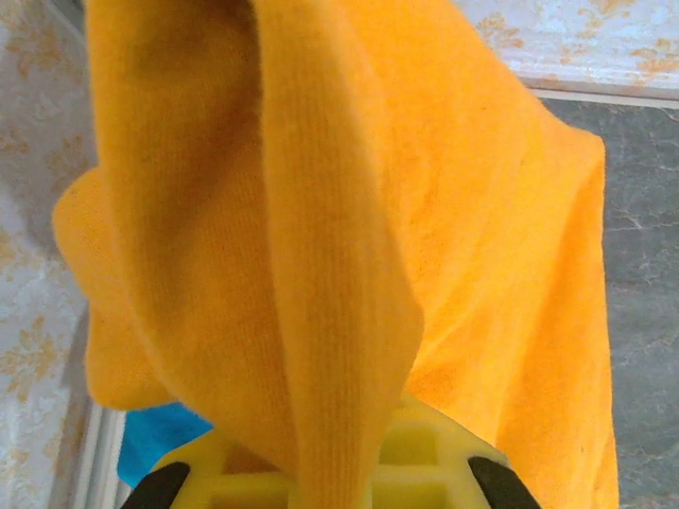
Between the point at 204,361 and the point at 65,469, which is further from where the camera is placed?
the point at 65,469

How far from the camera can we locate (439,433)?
6.9 centimetres

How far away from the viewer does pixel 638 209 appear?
0.33 meters

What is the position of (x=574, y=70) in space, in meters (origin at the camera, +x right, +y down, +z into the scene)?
(0.197, -0.152, 0.339)

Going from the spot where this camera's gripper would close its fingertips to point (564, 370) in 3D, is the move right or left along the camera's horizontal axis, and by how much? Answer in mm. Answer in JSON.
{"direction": "right", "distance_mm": 101}

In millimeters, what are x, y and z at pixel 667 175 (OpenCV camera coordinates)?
(271, -65, 335)

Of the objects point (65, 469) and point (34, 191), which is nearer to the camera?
point (34, 191)

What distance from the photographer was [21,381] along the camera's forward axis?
0.934 feet

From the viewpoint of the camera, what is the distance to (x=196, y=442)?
69 mm

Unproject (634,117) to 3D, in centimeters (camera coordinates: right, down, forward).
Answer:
(25.0, -11.5, 34.3)

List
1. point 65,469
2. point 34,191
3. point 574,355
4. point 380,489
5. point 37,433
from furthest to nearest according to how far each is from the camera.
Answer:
point 65,469 → point 37,433 → point 34,191 → point 574,355 → point 380,489

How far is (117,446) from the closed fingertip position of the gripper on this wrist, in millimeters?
306

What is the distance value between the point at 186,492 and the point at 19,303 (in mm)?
291

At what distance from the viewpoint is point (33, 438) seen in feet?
0.99

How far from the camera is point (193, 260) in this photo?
2.63 inches

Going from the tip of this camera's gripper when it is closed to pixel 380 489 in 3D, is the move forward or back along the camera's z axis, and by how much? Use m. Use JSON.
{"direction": "back", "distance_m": 0.036}

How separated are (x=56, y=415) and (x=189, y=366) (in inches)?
13.56

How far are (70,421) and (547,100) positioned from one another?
1.567ft

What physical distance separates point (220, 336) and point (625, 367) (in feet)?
1.16

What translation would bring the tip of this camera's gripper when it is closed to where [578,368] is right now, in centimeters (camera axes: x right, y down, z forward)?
(10.7, 1.5, 9.0)

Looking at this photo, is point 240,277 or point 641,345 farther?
point 641,345

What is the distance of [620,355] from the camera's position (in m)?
0.32

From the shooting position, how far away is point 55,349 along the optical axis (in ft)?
1.04

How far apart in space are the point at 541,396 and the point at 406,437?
0.14 metres

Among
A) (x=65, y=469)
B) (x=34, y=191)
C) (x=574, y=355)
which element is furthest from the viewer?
(x=65, y=469)

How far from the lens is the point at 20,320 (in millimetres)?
278
